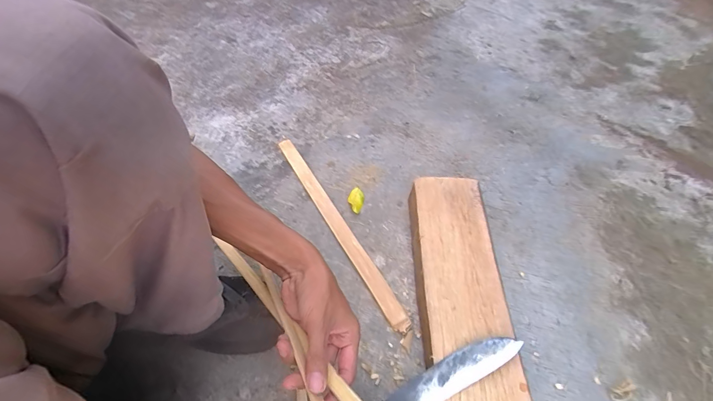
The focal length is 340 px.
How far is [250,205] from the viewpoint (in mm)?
377

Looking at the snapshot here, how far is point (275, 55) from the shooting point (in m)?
0.880

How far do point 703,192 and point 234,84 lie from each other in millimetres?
1002

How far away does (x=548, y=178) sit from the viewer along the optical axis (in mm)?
659

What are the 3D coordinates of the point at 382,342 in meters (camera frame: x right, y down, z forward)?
(0.038, 0.209, 0.493)

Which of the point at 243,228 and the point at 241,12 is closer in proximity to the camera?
the point at 243,228

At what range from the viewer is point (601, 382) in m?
0.460

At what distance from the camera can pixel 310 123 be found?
748 millimetres

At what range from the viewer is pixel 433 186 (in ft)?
1.903

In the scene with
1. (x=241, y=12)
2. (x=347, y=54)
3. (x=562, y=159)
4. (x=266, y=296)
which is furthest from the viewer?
(x=241, y=12)

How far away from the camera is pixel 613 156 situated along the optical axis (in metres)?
0.688

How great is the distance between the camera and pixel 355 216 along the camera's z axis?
2.005 ft

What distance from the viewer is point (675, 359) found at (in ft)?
1.555

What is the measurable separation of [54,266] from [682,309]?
0.747 meters

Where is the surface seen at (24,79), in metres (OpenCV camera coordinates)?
(-0.122, -0.045, 0.123)

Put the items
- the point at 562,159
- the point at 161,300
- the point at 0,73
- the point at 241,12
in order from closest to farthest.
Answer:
the point at 0,73 < the point at 161,300 < the point at 562,159 < the point at 241,12

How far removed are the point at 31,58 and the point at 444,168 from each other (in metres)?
0.630

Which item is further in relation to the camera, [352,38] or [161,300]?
[352,38]

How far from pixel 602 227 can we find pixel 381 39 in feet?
2.267

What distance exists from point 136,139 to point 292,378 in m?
0.263

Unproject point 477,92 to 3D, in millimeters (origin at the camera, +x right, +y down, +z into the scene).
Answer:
(289, -258, 804)

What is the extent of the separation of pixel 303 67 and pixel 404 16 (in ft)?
1.214

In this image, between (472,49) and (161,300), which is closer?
(161,300)
